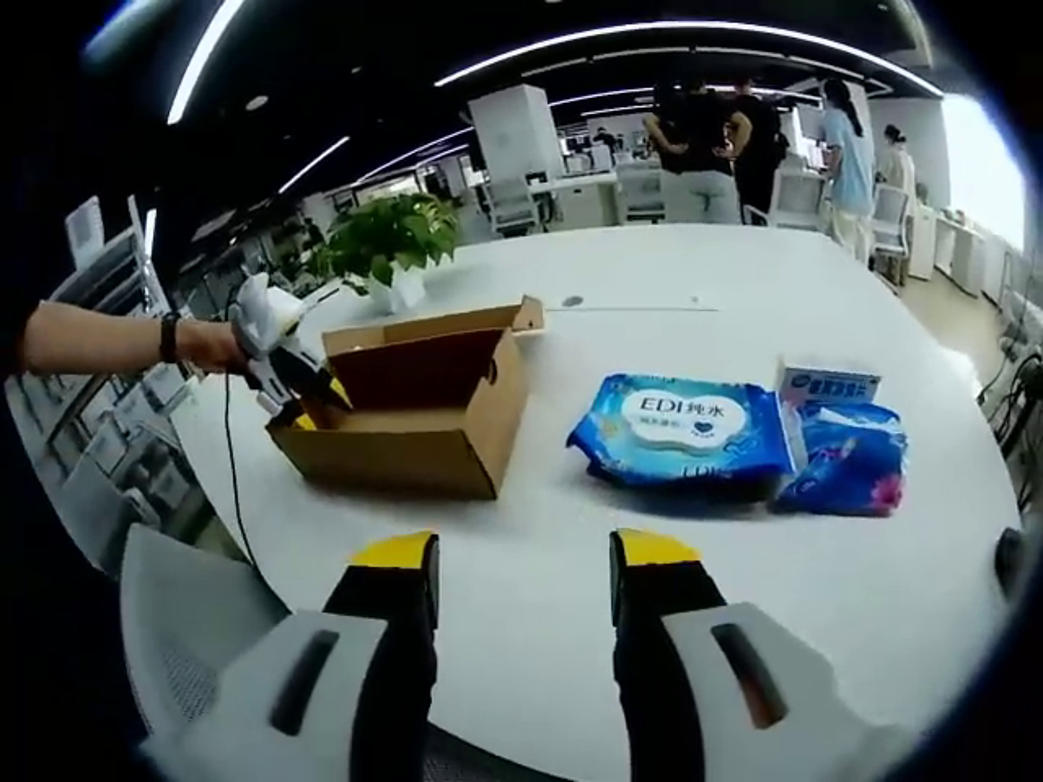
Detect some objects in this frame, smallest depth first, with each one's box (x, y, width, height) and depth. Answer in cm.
blue tissue pack: [567, 373, 227, 127]; 26.2 cm
brown cardboard box: [269, 297, 274, 202]; 43.1 cm
green potted plant: [310, 194, 148, 119]; 66.0 cm
office chair: [616, 163, 49, 62]; 255.0 cm
white cabinet: [556, 184, 62, 46]; 280.6 cm
office chair: [486, 178, 53, 58]; 311.8 cm

